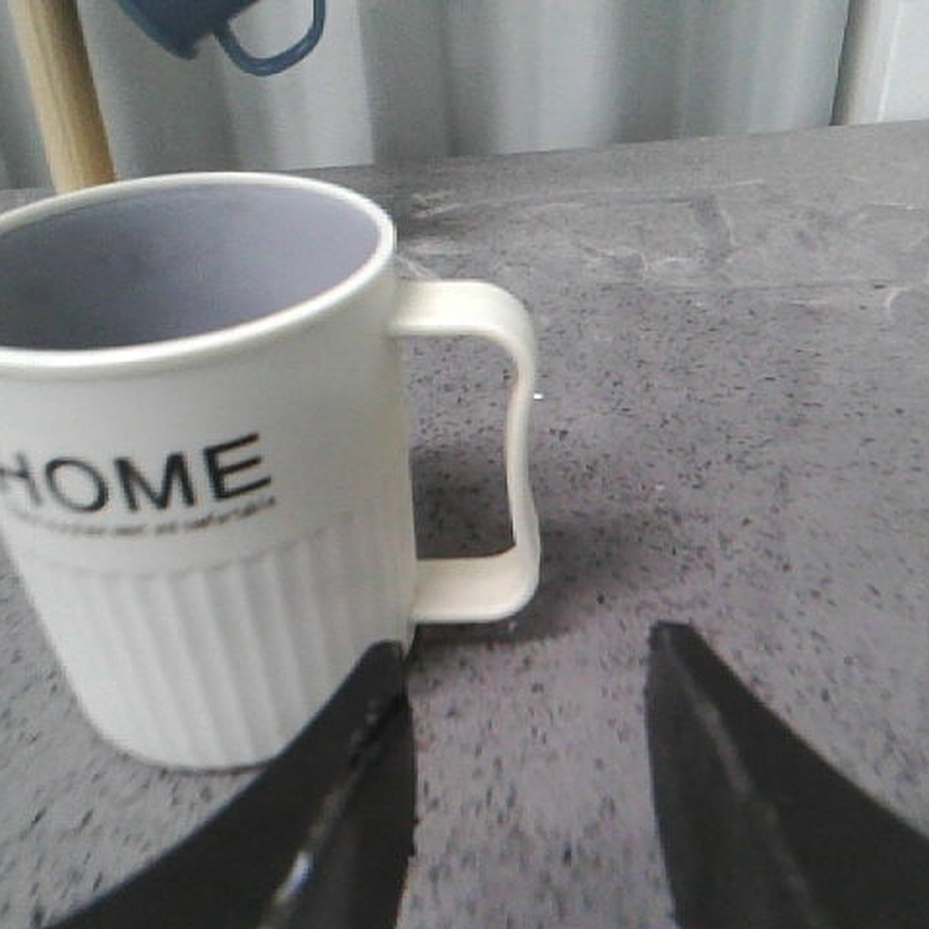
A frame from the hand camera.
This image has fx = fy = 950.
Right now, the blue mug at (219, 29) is 0.29 meters from the gripper tips.
